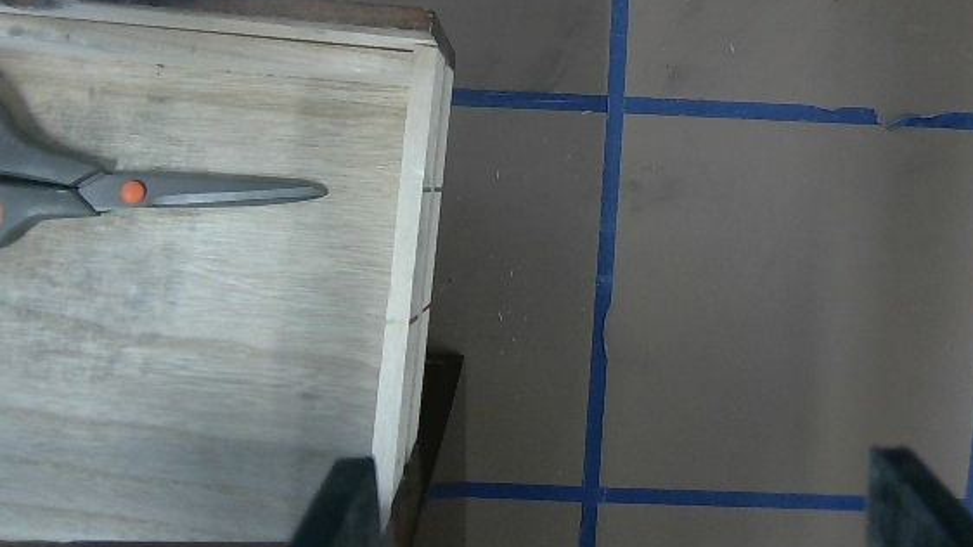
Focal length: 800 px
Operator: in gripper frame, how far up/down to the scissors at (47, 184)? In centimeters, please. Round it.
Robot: The gripper should go 4 centimeters up.
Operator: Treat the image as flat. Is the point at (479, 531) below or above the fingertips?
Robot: In the image, the point at (479, 531) is below the fingertips.
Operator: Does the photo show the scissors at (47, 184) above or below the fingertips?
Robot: The scissors at (47, 184) appears above the fingertips in the photo.
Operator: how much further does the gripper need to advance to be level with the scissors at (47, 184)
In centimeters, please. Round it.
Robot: 19 centimeters along the approach axis.
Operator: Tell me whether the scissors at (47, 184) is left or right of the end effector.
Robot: It's left for the scissors at (47, 184).
